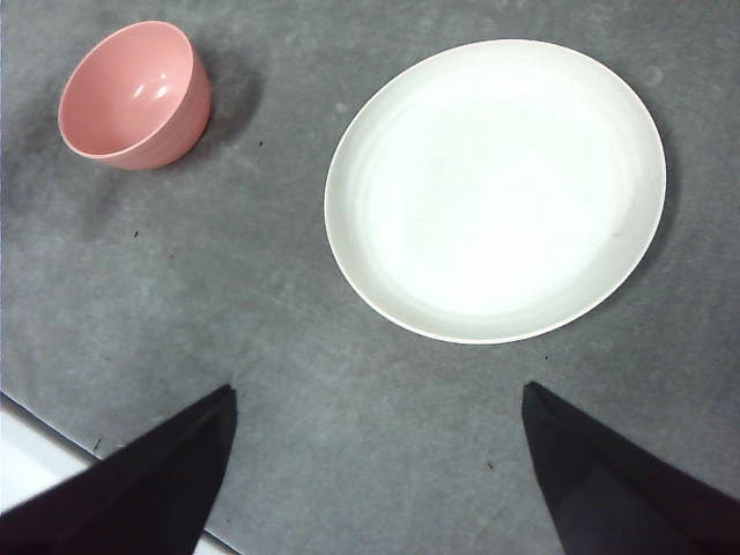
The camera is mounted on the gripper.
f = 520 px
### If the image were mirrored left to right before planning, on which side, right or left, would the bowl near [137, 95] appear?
right

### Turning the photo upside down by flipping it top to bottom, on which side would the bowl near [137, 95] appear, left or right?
left

